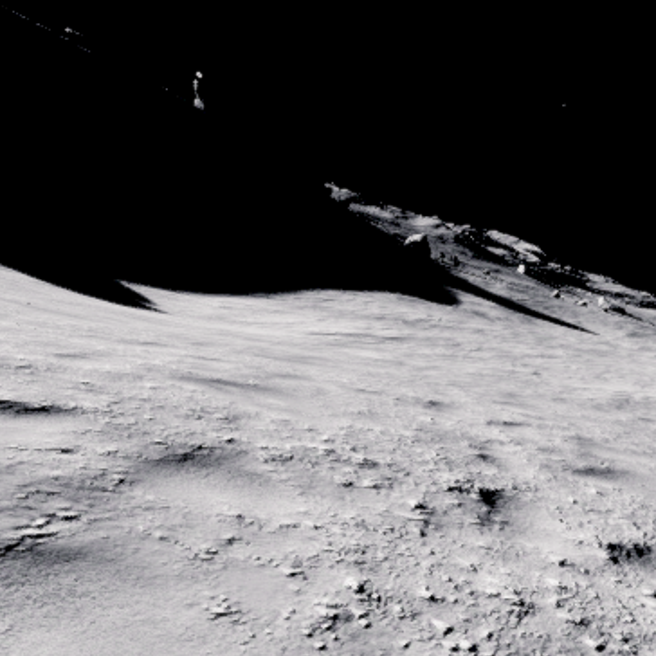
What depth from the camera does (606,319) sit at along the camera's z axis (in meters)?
67.0

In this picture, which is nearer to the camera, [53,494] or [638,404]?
[53,494]

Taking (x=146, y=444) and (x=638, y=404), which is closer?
(x=146, y=444)

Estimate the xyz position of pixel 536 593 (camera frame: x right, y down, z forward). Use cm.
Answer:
(106, 136, 268)

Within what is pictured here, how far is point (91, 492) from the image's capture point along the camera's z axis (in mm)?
2809

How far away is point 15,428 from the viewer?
11.4ft

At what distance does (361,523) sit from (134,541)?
48.6 inches

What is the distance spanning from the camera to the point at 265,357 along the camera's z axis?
9947 millimetres

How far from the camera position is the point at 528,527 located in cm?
368

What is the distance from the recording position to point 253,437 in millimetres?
4371

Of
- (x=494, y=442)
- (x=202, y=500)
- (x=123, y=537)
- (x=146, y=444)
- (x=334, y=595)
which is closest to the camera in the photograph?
(x=334, y=595)

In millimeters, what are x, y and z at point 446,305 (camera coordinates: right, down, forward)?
(10939, -1779, 52509)

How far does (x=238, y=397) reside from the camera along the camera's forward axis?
5.61 metres

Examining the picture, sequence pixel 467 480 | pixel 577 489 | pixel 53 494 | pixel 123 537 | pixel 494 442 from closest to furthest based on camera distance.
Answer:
pixel 123 537
pixel 53 494
pixel 467 480
pixel 577 489
pixel 494 442

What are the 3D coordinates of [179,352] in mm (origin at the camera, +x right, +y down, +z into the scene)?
(-1968, 395, 8126)

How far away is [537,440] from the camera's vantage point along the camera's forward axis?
6946 millimetres

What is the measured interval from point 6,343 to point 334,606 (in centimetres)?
482

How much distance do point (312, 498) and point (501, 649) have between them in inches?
58.6

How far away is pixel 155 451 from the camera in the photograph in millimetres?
3588

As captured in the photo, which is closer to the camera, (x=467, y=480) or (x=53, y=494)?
(x=53, y=494)

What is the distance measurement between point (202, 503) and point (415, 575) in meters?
1.14

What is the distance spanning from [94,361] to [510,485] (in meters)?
4.02

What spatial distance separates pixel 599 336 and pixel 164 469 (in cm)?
5810
